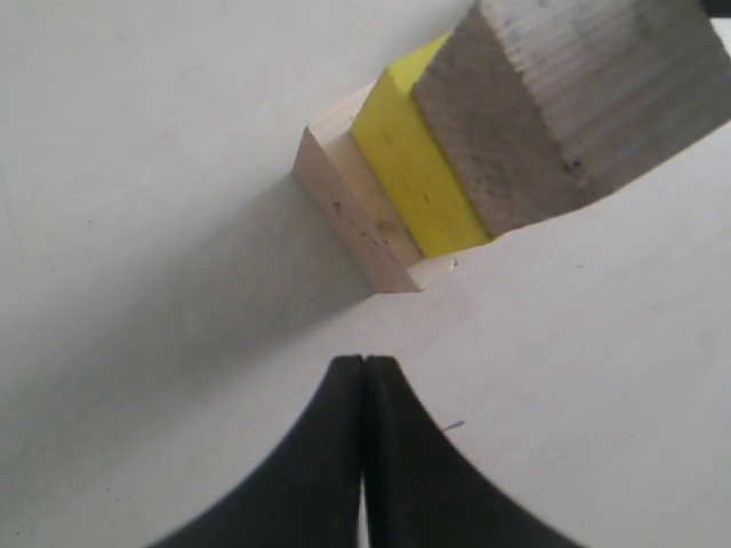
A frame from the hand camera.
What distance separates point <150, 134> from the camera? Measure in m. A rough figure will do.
0.28 metres
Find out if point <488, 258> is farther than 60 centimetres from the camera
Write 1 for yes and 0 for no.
0
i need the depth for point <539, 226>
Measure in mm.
322 millimetres
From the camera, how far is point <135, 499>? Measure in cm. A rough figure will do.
27 centimetres
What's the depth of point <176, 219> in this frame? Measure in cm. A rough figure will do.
28 centimetres
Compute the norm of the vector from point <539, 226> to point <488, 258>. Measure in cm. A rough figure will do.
4 centimetres
